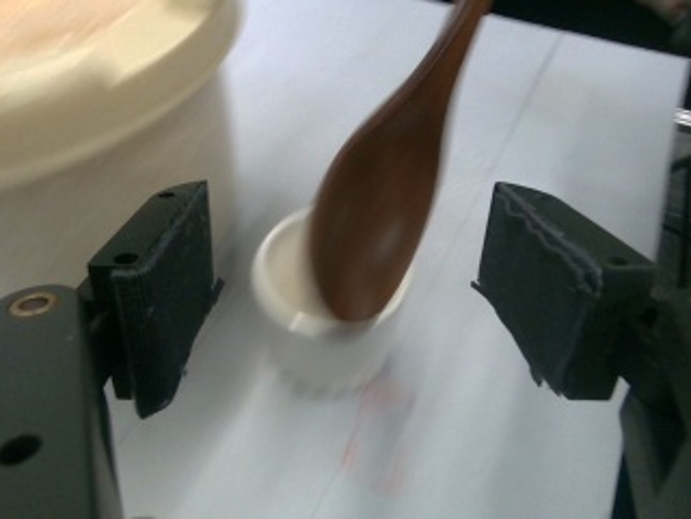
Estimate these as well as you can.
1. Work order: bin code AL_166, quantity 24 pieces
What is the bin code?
The bin code is AL_166.
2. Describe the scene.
A dark brown wooden spoon leans over a small white cup on a white surface, between two black gripper jaws. A large cream-coloured rounded container stands at the upper left. There are faint red marks on the surface near the cup.
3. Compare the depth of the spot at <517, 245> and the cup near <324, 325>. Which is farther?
The cup near <324, 325>
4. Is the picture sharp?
No, it is blurry, especially around the cup and spoon.
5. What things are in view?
A wooden spoon, a small white cup, a large cream container, a white surface with faint red marks, and two black gripper jaws.
